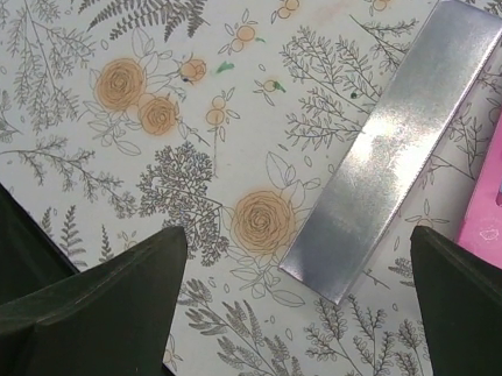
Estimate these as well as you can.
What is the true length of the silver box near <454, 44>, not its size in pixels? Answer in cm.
The estimate for the length of the silver box near <454, 44> is 16.5cm.
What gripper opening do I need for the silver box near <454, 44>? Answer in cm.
The span of the silver box near <454, 44> from edge to edge is 3.6cm.
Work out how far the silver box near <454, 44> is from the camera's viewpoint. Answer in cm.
From the viewpoint of this photo, the silver box near <454, 44> is 23.2cm away.
